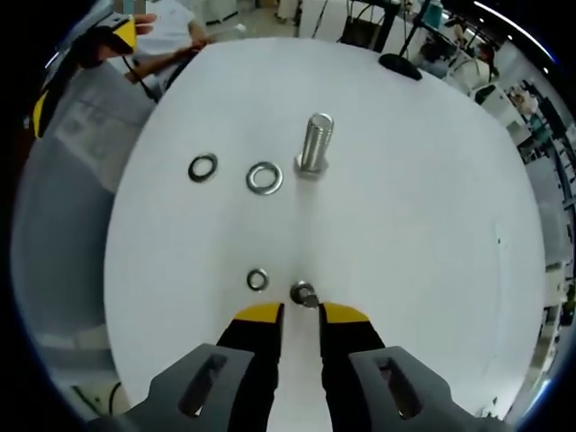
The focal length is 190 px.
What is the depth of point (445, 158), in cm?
21.4
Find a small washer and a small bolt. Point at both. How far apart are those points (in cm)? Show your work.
Small washer: pixel (258, 280), depth ~ 15.4 cm
Small bolt: pixel (303, 292), depth ~ 15.2 cm
Difference in the image plane ~ 3.9 cm
Depth difference = 15.4 - 15.2 = 0.2 cm
Straight-line distance = sqrt(difference in the image plane**2 + depth difference**2) = sqrt(3.9**2 + 0.2**2) = 3.9 cm
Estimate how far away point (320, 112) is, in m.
0.212
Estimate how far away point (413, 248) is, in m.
0.170
